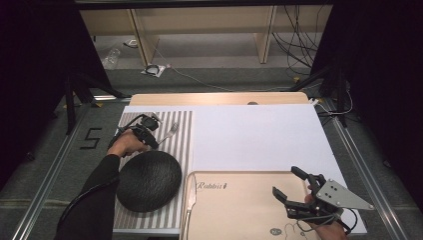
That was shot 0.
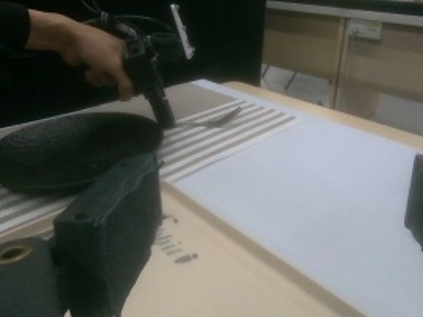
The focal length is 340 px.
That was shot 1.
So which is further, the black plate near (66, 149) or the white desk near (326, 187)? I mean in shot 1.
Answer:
the black plate
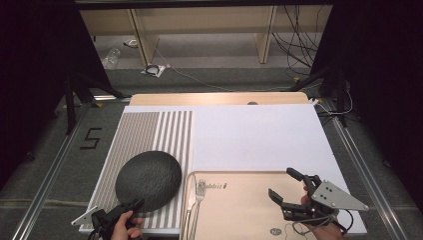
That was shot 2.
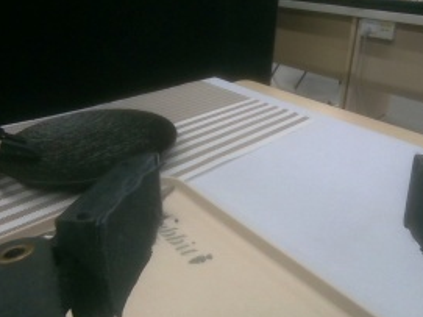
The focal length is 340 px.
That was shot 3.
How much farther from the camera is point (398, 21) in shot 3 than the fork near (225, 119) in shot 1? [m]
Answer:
0.428m
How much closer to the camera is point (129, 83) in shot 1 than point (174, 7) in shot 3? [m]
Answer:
0.263m
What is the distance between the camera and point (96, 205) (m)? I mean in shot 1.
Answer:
approximately 0.069m
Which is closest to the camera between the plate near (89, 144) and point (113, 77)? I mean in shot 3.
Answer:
the plate near (89, 144)
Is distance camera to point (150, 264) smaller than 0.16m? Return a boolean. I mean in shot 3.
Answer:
false
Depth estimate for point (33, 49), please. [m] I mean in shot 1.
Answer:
approximately 0.440m
